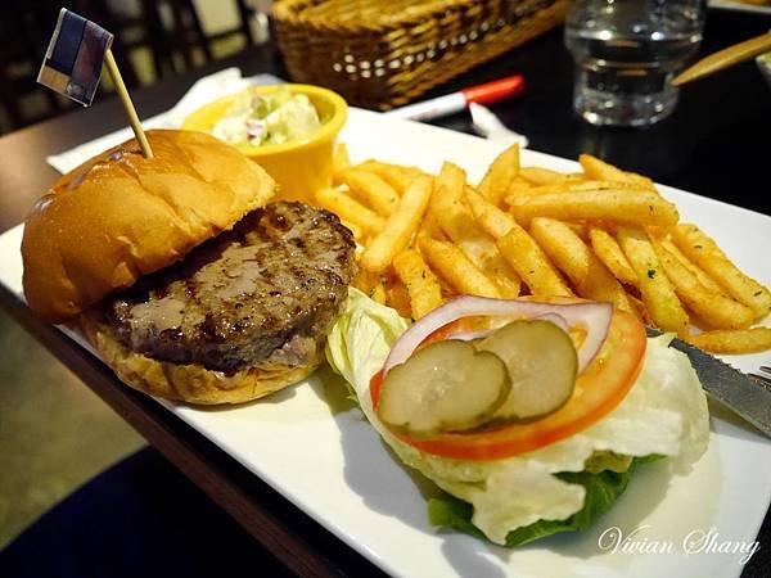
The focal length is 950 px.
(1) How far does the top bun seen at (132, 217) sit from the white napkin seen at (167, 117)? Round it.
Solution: 8 inches
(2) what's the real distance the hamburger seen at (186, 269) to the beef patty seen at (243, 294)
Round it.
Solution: 1 inch
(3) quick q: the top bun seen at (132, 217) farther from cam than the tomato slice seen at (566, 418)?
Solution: Yes
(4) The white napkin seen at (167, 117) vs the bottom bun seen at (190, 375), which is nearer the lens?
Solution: The bottom bun
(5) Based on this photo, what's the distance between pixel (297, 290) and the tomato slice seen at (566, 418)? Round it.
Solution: 4 inches
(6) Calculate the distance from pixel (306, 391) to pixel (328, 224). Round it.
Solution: 3 inches
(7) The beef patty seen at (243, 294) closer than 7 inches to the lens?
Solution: No
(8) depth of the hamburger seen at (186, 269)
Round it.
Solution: 14 inches
